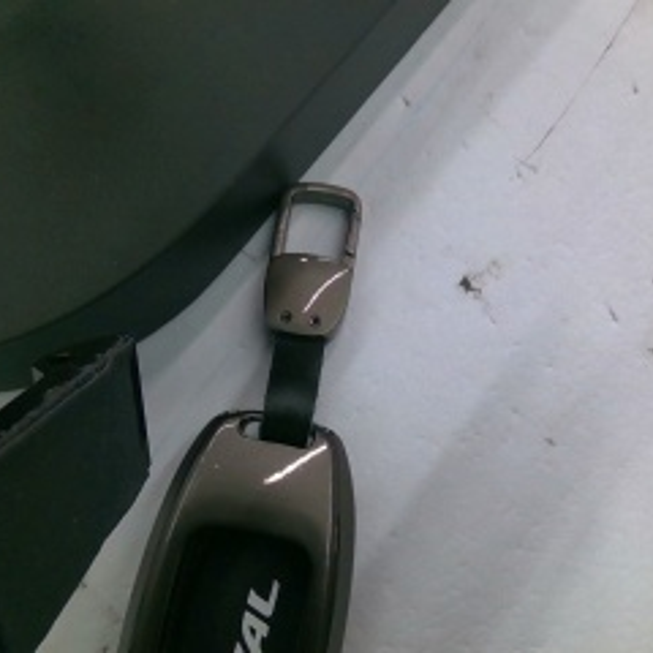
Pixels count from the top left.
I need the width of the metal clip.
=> ~2.0 cm
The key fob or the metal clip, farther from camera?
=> The metal clip
